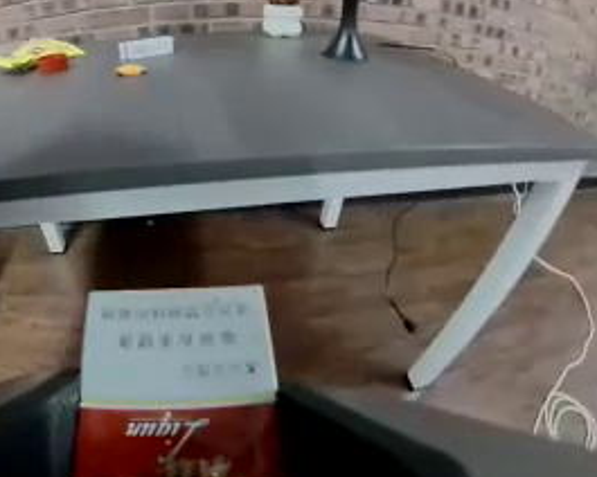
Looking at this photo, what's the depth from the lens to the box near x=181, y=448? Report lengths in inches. 3.2
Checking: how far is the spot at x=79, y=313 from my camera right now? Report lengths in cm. 92.3
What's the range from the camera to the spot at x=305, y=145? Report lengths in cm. 31.0
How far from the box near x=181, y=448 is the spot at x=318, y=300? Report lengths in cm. 110.7
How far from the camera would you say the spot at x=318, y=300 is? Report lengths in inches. 46.3
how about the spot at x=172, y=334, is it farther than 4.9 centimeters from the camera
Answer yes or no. yes
